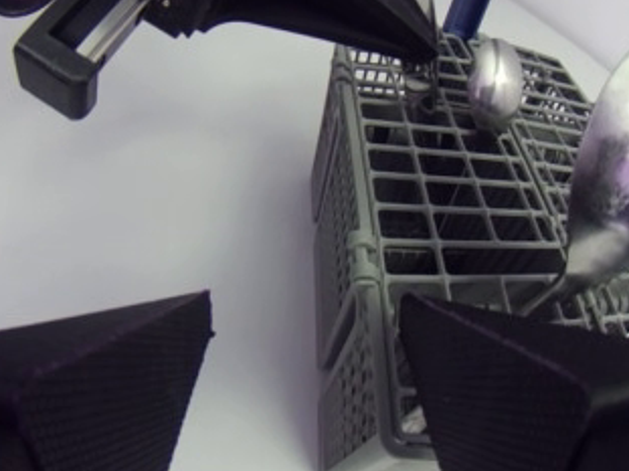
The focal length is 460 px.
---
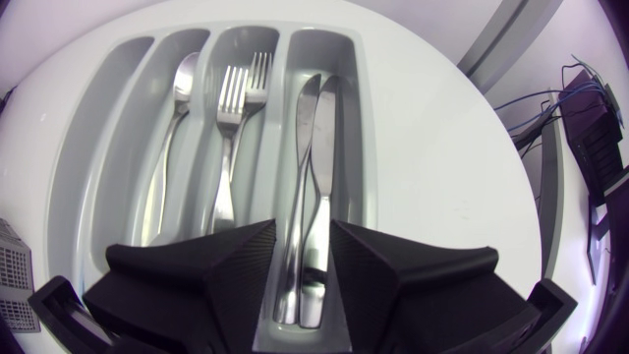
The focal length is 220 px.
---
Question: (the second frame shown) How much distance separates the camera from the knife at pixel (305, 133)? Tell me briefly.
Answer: Around 19.2 cm.

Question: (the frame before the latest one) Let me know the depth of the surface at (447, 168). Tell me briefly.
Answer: I'd estimate 16.9 cm.

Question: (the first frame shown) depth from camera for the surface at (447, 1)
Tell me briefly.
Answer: Roughly 57.7 cm from the viewpoint.

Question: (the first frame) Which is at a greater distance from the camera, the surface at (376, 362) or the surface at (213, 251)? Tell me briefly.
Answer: The surface at (213, 251) sits farther back.

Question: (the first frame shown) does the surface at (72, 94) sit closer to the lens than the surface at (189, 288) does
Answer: yes

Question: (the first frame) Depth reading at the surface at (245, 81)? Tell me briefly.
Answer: Depth: 38.1 cm.

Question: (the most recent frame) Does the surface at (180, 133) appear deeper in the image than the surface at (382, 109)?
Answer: no

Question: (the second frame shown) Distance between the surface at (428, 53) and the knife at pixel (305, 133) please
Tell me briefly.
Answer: Looks like 25.3 cm.

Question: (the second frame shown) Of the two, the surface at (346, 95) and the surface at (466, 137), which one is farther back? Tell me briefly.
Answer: Farther: the surface at (466, 137)

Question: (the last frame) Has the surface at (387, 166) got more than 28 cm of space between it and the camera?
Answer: no

